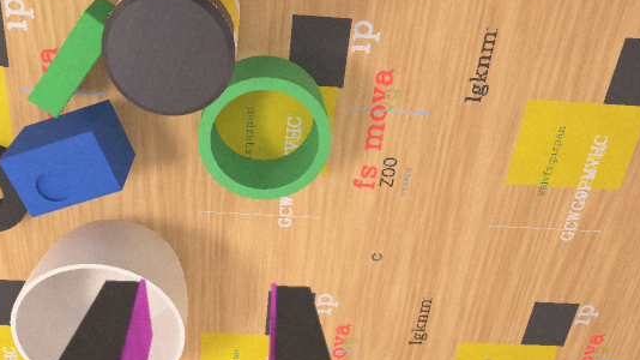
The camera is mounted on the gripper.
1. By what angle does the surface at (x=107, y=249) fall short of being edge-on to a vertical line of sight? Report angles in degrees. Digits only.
2
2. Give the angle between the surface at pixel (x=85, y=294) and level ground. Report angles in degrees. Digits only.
0
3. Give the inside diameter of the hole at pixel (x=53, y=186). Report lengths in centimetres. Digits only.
2.4
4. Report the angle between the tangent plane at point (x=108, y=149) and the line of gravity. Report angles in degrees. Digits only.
1
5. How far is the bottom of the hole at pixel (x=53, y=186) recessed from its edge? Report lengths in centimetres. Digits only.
0.4
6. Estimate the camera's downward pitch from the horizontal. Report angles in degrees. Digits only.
61
